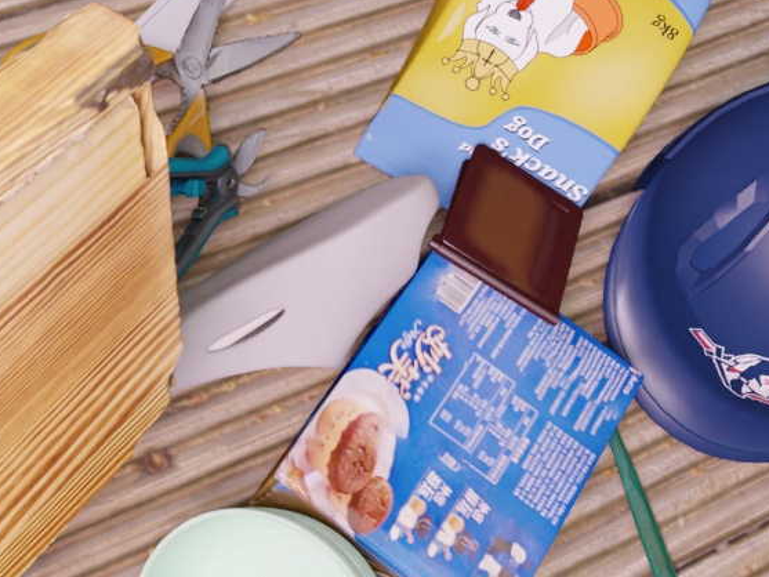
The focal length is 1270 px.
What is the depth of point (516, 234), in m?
0.788
